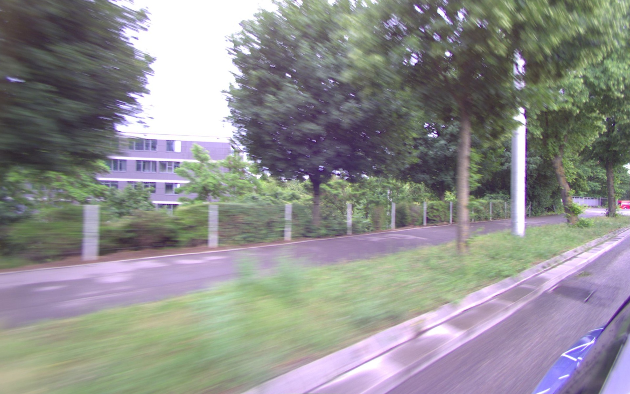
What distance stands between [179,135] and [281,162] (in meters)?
51.2

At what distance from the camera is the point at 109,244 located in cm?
753

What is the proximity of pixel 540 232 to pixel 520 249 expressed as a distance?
573cm

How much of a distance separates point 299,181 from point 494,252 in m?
9.36

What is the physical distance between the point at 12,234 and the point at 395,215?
44.6ft

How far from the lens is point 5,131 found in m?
5.52

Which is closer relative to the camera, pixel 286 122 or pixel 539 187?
pixel 286 122

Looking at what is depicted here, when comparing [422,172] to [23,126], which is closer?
[23,126]

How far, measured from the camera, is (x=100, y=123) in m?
7.38

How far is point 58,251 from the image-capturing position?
622 cm

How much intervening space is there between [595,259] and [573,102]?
684 cm

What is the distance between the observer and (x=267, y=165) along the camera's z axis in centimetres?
1150

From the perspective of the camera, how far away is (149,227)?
7.48m

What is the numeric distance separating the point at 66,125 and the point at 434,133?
62.0ft

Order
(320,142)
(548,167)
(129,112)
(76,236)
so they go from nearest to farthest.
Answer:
(76,236), (129,112), (320,142), (548,167)

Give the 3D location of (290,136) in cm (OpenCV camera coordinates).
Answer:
(-67, -182, 1096)

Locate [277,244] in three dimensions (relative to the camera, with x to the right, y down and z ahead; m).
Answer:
(-0.89, 1.33, 8.77)

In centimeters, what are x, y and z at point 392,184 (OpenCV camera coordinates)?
(631, -66, 2525)

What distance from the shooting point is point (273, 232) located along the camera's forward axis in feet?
31.2

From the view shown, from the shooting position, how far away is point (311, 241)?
937cm

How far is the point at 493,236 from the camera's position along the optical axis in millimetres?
10279

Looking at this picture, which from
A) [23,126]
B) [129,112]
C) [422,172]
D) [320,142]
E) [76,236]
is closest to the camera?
[23,126]

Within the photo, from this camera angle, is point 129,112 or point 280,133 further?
point 280,133
